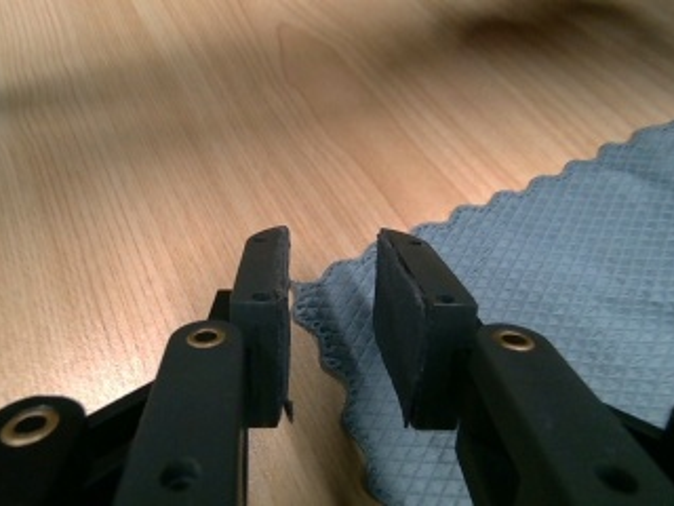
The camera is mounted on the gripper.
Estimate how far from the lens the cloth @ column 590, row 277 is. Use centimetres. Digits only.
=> 12.5
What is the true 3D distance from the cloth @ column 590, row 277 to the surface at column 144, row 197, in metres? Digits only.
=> 0.125
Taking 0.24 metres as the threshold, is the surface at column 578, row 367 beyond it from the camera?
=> nope
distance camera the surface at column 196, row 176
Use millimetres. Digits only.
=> 135
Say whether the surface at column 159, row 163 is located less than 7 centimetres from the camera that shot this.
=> nope
